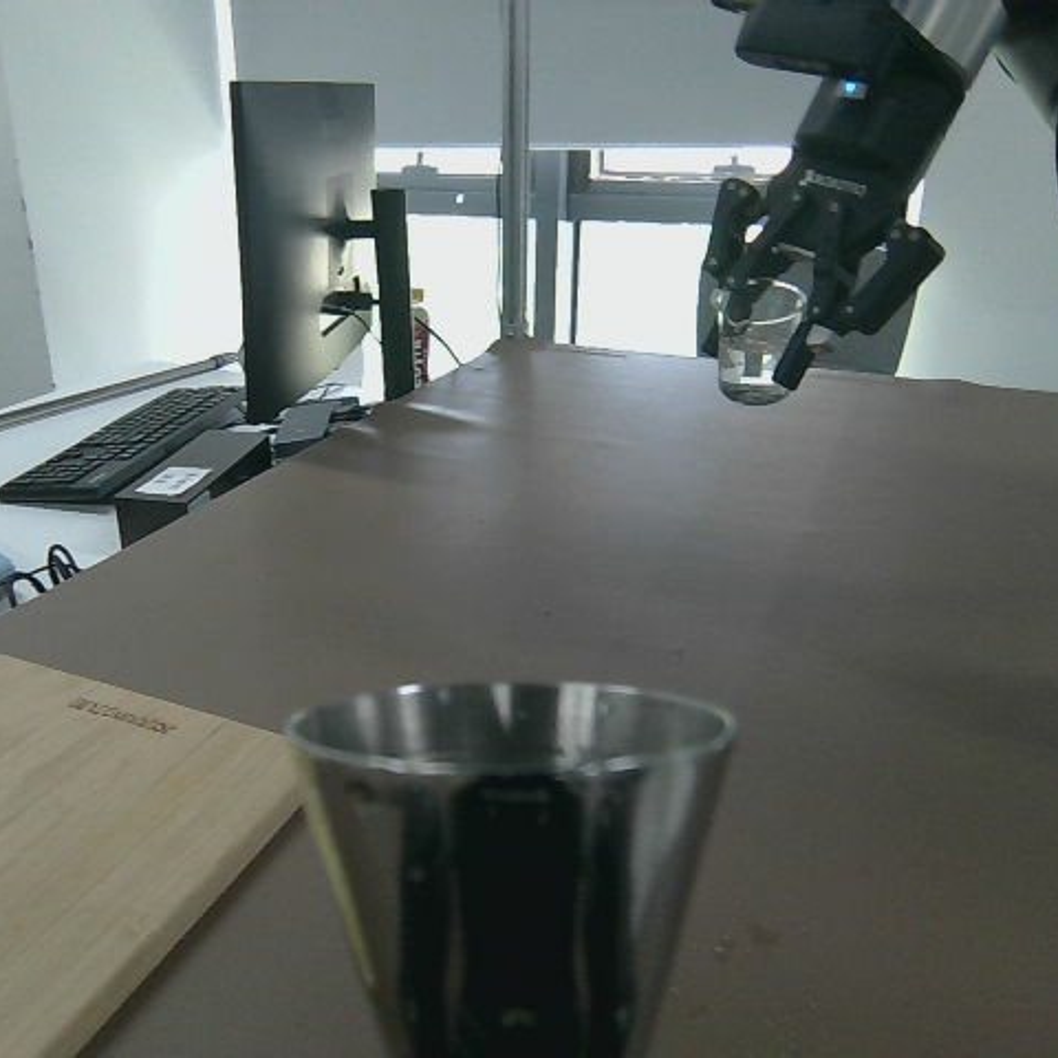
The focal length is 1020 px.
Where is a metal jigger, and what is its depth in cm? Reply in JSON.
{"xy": [510, 827], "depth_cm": 9.0}
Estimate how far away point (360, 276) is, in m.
1.326
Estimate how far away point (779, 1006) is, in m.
0.407
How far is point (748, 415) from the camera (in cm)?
113.9
